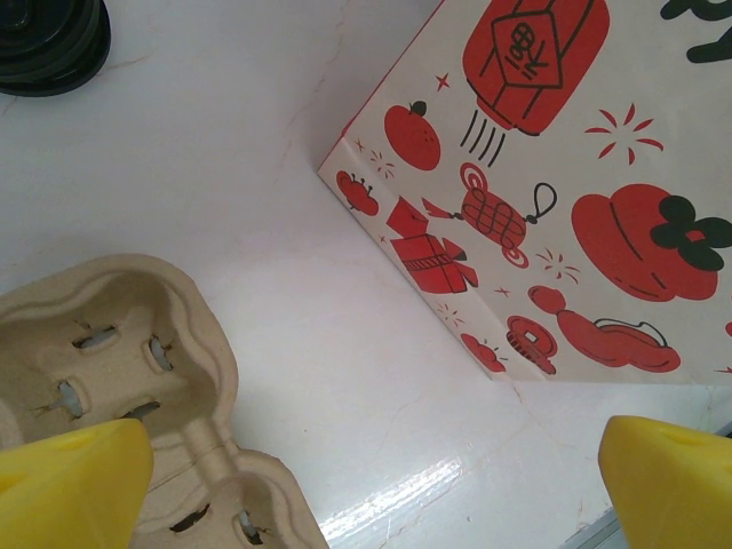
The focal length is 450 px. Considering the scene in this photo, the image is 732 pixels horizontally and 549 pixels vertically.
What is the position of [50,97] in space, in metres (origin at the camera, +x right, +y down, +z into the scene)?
(-0.190, -0.106, 0.268)

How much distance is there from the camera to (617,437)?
0.288ft

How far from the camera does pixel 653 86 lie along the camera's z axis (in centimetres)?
13.1

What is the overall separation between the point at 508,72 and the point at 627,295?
0.338ft

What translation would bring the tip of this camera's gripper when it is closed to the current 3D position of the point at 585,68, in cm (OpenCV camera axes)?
(6.8, -10.0, 4.8)

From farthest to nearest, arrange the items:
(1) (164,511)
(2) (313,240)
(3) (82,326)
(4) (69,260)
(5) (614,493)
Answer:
1. (2) (313,240)
2. (4) (69,260)
3. (3) (82,326)
4. (1) (164,511)
5. (5) (614,493)

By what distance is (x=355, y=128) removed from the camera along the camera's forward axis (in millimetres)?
262

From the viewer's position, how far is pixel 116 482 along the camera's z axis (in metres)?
0.083

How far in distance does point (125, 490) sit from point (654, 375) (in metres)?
0.216

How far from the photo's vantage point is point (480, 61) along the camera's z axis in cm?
17.0

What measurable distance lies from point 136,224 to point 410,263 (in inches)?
6.94

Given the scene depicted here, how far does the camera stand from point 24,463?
7.2 cm

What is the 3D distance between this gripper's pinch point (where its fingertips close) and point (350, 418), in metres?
0.214

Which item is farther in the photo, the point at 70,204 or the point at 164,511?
the point at 70,204

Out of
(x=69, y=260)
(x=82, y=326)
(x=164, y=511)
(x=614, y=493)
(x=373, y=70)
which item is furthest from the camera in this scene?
(x=373, y=70)

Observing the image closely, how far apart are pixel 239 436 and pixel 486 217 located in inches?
7.51

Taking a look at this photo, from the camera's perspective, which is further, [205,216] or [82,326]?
[205,216]

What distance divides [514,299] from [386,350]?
105 millimetres

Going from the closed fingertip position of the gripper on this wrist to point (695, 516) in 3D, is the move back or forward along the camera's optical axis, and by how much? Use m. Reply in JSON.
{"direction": "back", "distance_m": 0.026}

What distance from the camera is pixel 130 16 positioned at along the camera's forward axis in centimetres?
29.8

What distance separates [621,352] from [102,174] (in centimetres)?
30.4

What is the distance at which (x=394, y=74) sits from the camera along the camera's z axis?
21.2 centimetres

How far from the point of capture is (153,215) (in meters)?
0.277

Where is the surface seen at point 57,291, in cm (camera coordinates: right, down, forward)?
(-13.8, 0.8, 19.9)

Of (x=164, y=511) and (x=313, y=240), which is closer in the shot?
(x=164, y=511)

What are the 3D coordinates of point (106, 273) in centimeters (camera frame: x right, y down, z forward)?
(-12.1, 0.0, 20.8)

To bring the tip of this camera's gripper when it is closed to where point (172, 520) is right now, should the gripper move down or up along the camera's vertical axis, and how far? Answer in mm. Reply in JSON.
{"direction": "down", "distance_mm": 76}
